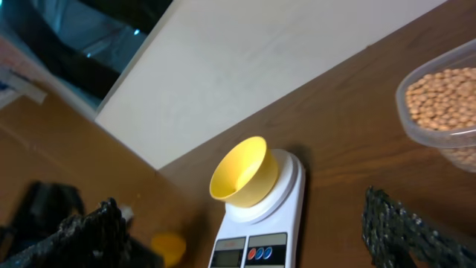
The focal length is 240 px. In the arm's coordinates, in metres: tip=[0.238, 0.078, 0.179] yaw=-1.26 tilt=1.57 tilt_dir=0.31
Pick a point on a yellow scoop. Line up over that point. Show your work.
Yellow scoop: at (256, 178)
Spot straight below the gripper: below the image
Error right in the image ≈ -0.059 m
Error up in the image ≈ 0.200 m
Image right, in the arm's axes = (cos(yaw), sin(yaw)) = (cos(-1.26), sin(-1.26)) = (0.306, -0.952)
Image up, in the arm's axes = (-sin(yaw), cos(yaw)) = (0.952, 0.306)
Move = error right × image right + error up × image up = -0.059 × (0.306, -0.952) + 0.200 × (0.952, 0.306) = (0.172, 0.117) m
New position = tip + move = (0.238, 0.078) + (0.172, 0.117) = (0.410, 0.195) m
Length of the move = √(0.172² + 0.117²) = 0.208 m
Lined up before the move (within 0.02 m)? 0.208 ≥ 0.02, so no
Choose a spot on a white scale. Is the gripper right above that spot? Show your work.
White scale: at (256, 237)
Spot straight below the gripper: below the image
Error right in the image ≈ -0.110 m
Error up in the image ≈ 0.170 m
Image right, in the arm's axes = (cos(yaw), sin(yaw)) = (cos(-1.26), sin(-1.26)) = (0.306, -0.952)
Image up, in the arm's axes = (-sin(yaw), cos(yaw)) = (0.952, 0.306)
Move = error right × image right + error up × image up = -0.110 × (0.306, -0.952) + 0.170 × (0.952, 0.306) = (0.128, 0.157) m
New position = tip + move = (0.238, 0.078) + (0.128, 0.157) = (0.366, 0.235) m
Length of the move = √(0.128² + 0.157²) = 0.203 m
Lined up (within 0.02 m)? 0.203 ≥ 0.02, so no
